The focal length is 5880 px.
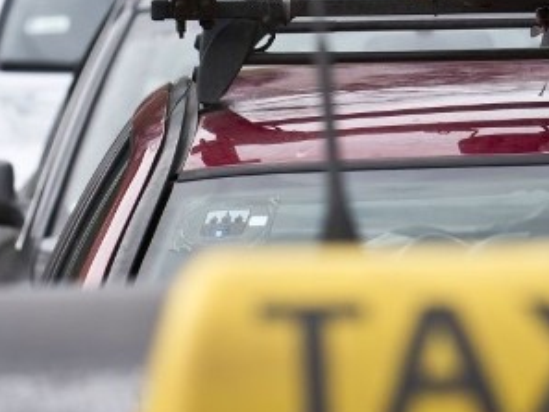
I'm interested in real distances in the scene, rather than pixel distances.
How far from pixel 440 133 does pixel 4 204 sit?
3.84 metres

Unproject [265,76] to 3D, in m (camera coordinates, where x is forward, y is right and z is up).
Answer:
(8.11, -0.01, 0.18)

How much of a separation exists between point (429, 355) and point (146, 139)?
514 cm

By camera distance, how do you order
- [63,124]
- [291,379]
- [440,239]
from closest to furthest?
[291,379] < [440,239] < [63,124]

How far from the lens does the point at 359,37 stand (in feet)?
37.9

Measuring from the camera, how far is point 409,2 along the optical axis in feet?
24.8

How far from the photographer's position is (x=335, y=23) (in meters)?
7.75

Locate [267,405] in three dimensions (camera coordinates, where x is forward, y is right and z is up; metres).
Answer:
(2.63, 0.00, -0.09)

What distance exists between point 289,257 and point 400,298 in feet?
0.31

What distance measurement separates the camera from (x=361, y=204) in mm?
6928

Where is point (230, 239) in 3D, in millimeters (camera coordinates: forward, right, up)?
(7036, -53, -40)

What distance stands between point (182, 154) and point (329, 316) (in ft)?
15.2

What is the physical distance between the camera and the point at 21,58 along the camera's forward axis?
15.5m

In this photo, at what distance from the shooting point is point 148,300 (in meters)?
3.28

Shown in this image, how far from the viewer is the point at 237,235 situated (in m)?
7.06

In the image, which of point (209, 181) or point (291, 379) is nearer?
point (291, 379)

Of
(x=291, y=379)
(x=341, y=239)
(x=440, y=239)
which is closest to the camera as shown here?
(x=291, y=379)

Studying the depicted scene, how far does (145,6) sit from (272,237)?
5096 millimetres

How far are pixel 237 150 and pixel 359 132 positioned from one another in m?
0.21

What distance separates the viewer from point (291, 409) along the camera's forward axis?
2.63m

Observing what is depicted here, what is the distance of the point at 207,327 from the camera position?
8.69 feet

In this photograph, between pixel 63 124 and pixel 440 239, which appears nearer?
pixel 440 239

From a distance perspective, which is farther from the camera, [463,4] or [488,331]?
[463,4]
